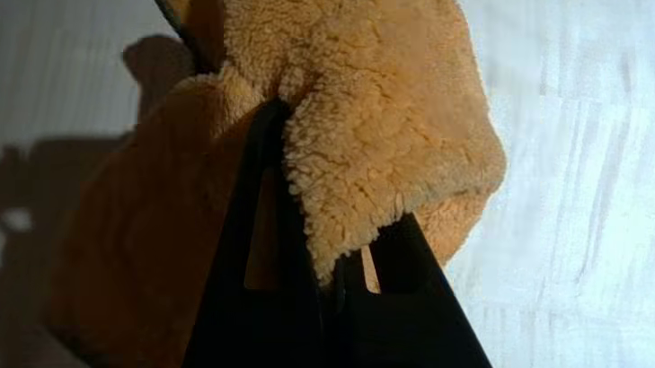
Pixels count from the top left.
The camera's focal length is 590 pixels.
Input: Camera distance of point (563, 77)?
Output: 14 in
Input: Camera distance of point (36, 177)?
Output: 12 in
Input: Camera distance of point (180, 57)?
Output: 13 in
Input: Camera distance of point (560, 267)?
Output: 15 in
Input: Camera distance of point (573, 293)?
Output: 15 in
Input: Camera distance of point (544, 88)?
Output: 14 in
